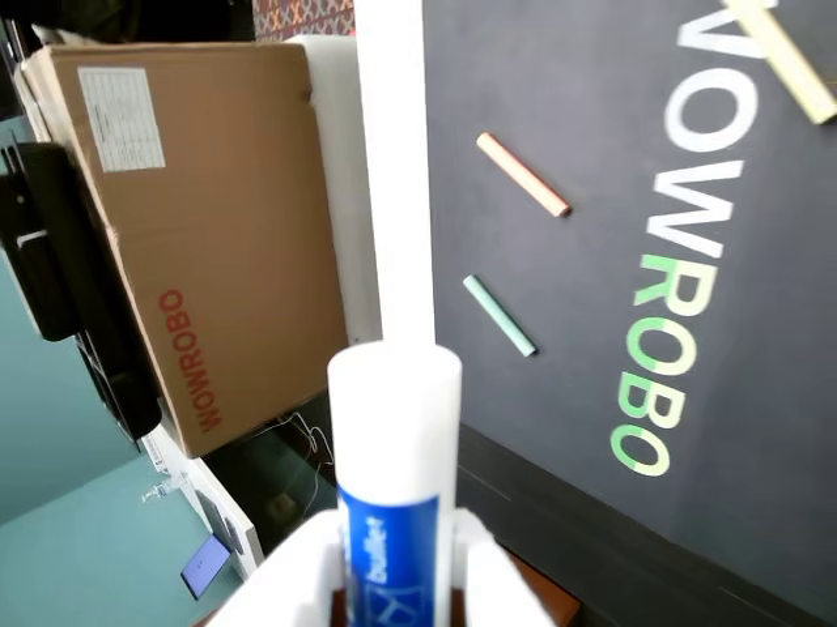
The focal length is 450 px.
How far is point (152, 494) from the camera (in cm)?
217.2
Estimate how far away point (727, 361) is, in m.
0.26
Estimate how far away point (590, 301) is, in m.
0.31
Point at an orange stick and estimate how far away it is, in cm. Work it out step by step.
Position in the image: (521, 175)
Opposite edges: (479, 136), (565, 214)
Apparent size = √((565 - 479)² + (214 - 136)²) = 116 px
Physical size ≈ 8.2 cm
Depth = focal length · physical size / apparent size = 450 · 8.2 / 116 = 31.8 cm
